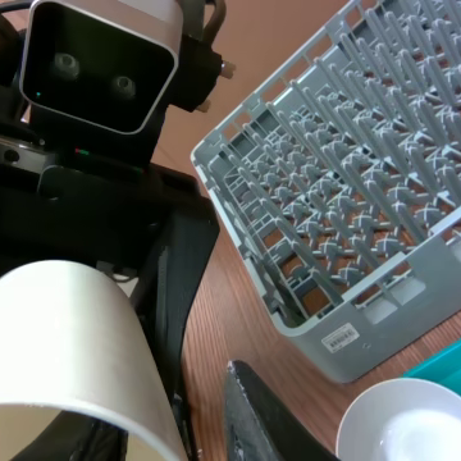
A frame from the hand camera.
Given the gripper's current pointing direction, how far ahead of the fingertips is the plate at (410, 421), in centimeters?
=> 19.3 centimetres
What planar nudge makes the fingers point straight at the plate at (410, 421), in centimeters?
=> right 21.0 centimetres, then down 23.8 centimetres
